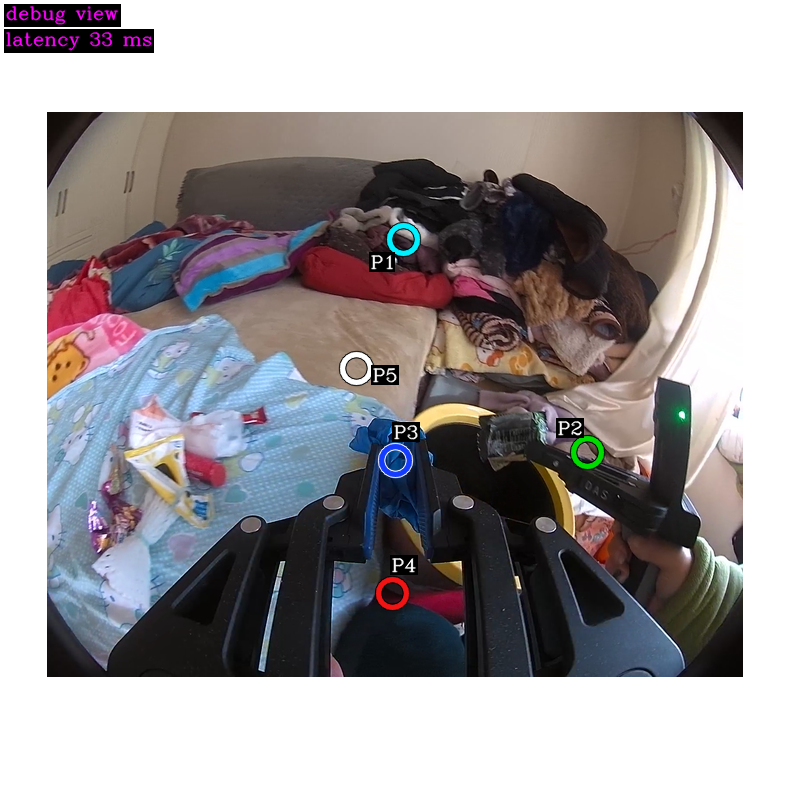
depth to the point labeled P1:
85.6 cm
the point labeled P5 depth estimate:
49.1 cm
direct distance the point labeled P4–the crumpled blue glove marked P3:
42.1 cm
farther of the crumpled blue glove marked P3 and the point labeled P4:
the point labeled P4
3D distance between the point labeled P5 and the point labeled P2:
62.4 cm
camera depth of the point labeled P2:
56.4 cm
